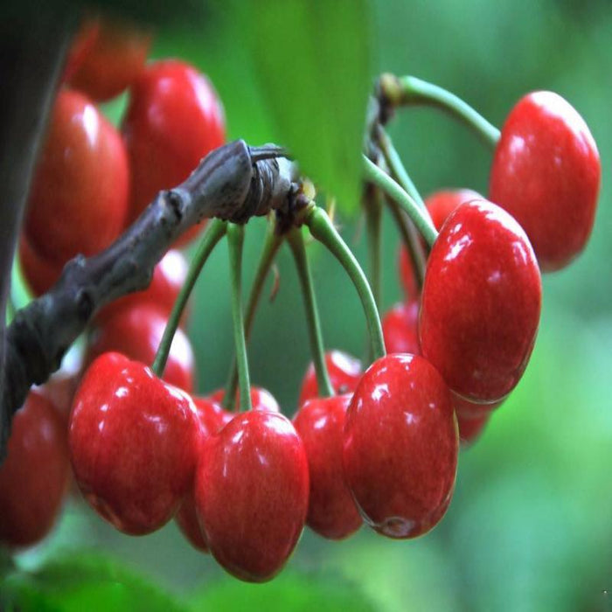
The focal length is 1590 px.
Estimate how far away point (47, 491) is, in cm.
19.8
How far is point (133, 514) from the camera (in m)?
0.17
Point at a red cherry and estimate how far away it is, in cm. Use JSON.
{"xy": [480, 302], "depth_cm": 15.8}
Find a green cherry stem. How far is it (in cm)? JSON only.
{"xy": [253, 304], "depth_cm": 19.7}
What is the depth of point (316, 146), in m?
0.10
